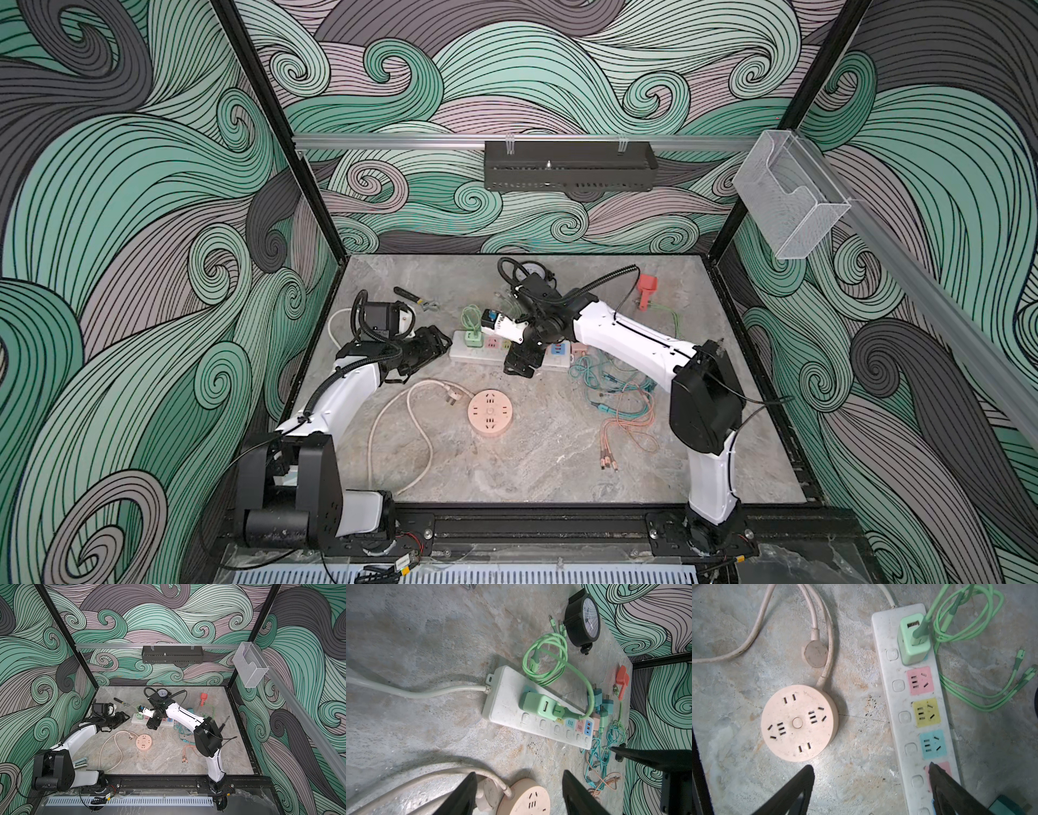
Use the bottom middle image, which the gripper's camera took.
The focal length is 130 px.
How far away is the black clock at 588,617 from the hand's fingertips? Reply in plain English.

Measured at the fingertips, my distance to the black clock at 588,617 is 38.2 centimetres.

